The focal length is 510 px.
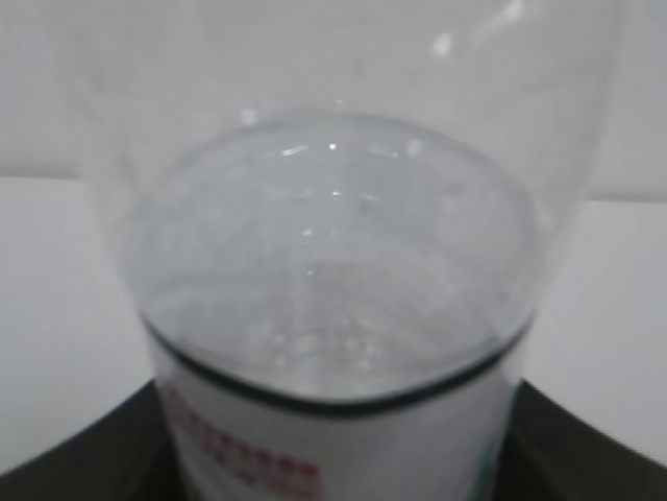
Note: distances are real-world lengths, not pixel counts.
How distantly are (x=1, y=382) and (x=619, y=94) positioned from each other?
0.439 m

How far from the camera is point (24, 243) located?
1.162 ft

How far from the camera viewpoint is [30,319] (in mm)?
296

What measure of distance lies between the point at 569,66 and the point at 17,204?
16.67 inches

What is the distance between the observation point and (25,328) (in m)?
0.290

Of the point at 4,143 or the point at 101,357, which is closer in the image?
the point at 101,357

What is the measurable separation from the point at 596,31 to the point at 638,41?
1.21 inches

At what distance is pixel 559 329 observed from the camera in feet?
0.965

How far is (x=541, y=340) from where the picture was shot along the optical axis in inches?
11.28

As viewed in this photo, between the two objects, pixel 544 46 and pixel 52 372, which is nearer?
pixel 52 372

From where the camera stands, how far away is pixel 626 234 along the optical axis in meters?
0.373

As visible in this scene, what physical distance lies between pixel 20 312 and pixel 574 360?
31.3 centimetres

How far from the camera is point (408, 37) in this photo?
35.5cm

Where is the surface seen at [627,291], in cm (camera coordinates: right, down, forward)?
(18.2, 3.8, 32.2)

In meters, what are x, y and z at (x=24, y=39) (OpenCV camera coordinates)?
(-0.226, -0.139, 0.373)

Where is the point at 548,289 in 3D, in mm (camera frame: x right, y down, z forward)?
(135, 37, 326)

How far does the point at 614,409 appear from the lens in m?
0.249

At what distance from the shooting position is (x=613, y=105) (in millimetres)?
392

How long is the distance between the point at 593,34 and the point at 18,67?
419 mm

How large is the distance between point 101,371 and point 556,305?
0.259 meters

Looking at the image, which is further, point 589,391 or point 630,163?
point 630,163
